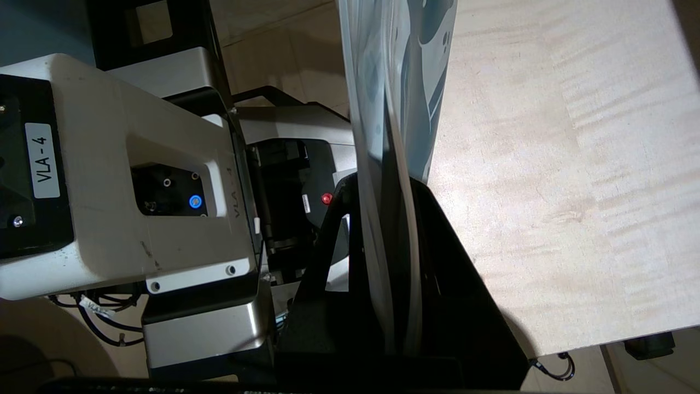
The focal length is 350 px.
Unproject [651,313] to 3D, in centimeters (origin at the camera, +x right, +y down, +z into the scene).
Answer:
(19.3, 7.3, 22.5)

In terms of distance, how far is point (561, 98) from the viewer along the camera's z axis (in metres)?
0.240

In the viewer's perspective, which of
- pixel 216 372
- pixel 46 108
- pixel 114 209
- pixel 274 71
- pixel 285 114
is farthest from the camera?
pixel 274 71

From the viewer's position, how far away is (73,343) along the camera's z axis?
1201 millimetres

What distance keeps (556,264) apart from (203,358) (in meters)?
0.381

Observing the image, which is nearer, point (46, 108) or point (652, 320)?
point (46, 108)

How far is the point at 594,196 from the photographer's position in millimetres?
234

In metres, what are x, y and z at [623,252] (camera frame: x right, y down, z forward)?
(0.178, 0.035, 0.230)

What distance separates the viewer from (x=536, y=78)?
24.3cm

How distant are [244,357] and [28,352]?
4.457ft

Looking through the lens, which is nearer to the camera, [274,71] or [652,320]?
[652,320]

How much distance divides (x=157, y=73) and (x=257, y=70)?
75.4 centimetres

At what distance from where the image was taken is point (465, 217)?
9.72 inches

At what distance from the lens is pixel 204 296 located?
0.421m

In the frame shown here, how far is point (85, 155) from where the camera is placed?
0.680ft

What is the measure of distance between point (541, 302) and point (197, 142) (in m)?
0.333

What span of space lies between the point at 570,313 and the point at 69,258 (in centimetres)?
30.4

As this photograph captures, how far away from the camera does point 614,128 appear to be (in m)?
0.234

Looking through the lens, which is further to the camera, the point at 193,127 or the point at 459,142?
the point at 193,127

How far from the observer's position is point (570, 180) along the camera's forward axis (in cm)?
23.7

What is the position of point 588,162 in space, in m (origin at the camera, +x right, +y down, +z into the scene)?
(0.159, -0.025, 0.236)

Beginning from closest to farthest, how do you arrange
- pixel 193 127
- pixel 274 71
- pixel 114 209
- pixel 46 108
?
pixel 46 108 < pixel 114 209 < pixel 193 127 < pixel 274 71

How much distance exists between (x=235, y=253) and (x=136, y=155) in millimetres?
146
